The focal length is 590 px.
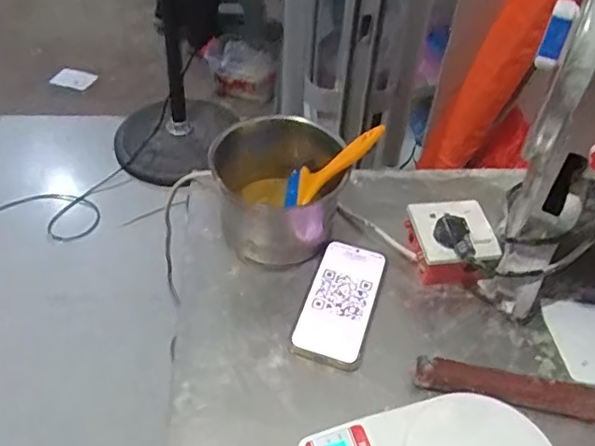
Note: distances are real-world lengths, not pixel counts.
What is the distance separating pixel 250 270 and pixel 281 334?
0.332ft

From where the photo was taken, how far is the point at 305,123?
0.69m

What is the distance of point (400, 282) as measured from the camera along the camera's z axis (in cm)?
68.3

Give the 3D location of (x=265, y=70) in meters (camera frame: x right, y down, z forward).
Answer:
(-0.120, -0.563, 2.196)

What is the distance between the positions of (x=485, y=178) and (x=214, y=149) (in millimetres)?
368

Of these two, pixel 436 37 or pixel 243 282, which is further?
pixel 436 37

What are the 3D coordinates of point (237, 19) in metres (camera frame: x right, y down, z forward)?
(-0.272, -0.916, 2.668)

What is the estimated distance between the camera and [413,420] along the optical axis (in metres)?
0.53

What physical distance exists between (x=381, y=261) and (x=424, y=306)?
0.07m

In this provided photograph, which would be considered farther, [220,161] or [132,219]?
[132,219]

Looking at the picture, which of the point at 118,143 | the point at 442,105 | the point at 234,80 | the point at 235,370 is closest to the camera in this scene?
the point at 235,370

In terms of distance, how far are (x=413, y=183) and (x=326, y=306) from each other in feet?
0.87

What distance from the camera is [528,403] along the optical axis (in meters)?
0.57

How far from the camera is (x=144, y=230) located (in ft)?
5.79

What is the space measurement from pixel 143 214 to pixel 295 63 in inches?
35.59

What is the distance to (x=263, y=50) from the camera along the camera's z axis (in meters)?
2.11

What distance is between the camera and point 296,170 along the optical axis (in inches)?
28.87

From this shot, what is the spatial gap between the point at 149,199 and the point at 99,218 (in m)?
0.15

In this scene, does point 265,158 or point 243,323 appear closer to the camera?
point 243,323

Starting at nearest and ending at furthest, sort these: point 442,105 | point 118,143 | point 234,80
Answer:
point 442,105 < point 118,143 < point 234,80

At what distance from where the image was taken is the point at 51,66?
2.41 meters

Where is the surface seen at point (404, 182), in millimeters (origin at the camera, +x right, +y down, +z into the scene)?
(148, -56, 821)

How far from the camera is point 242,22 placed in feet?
8.92
